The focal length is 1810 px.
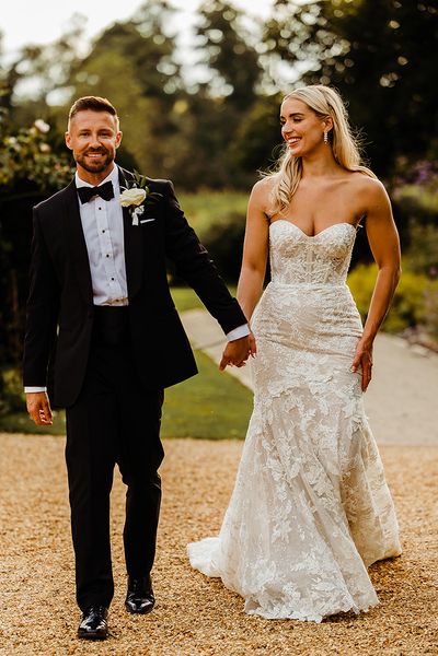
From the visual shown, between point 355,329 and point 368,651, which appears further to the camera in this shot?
point 355,329

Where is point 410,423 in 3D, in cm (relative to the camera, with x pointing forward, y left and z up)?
(1617, -170, -85)

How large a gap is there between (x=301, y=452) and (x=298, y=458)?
32 mm

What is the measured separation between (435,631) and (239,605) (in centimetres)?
98

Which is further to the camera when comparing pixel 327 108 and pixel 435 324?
pixel 435 324

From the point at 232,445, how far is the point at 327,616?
7.34 meters

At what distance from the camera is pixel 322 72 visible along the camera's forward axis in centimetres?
3562

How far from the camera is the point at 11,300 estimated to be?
56.9 ft

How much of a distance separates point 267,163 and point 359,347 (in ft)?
113

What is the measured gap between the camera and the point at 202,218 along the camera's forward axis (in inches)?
1770

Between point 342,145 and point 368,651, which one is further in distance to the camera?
point 342,145

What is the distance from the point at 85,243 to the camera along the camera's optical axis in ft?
21.7

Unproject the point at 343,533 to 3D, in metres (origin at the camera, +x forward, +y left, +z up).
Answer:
(7.28, -0.50, -0.82)

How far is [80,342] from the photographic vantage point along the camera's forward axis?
6554 mm

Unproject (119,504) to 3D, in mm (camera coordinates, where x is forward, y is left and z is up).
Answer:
(10626, 580, -1036)

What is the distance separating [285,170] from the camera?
7664 millimetres

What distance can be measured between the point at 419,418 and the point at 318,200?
366 inches

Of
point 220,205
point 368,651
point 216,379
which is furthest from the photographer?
point 220,205

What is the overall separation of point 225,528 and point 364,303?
2095 cm

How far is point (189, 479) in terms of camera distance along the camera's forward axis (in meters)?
11.8

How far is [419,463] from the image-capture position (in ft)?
41.9

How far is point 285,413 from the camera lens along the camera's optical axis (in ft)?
24.6

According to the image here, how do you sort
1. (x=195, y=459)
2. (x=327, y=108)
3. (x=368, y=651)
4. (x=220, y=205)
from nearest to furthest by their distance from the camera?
1. (x=368, y=651)
2. (x=327, y=108)
3. (x=195, y=459)
4. (x=220, y=205)
